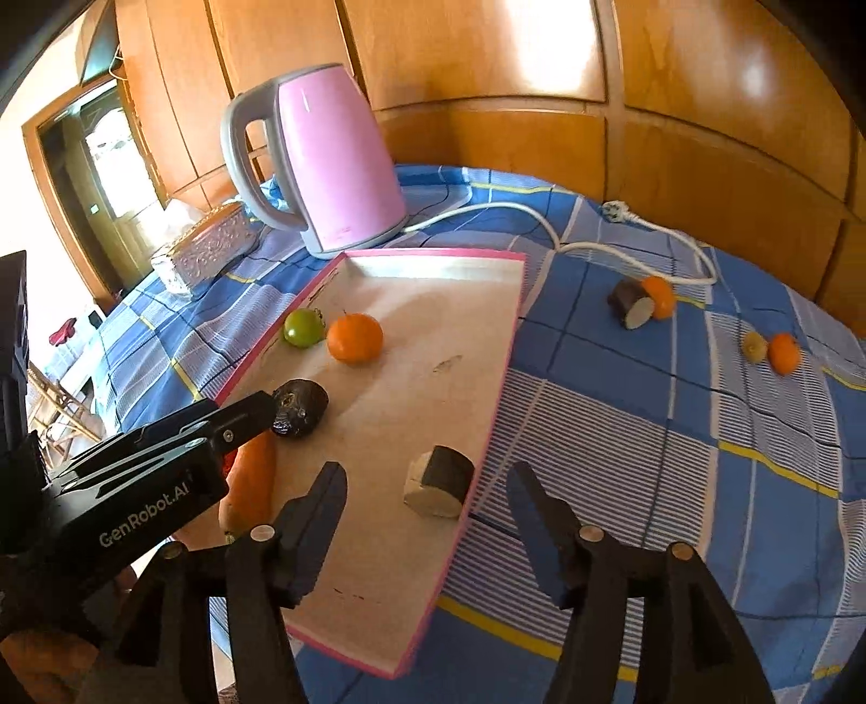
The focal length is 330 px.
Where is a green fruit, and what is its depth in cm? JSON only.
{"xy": [303, 327], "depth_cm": 25.2}
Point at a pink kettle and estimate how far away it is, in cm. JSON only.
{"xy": [324, 162], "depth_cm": 28.9}
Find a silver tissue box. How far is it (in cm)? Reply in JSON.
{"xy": [208, 249], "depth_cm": 41.8}
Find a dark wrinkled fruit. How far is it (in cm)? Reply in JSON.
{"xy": [299, 406], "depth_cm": 19.8}
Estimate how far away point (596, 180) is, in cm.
34.5
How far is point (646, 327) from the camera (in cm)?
23.1
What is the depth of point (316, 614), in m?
0.131
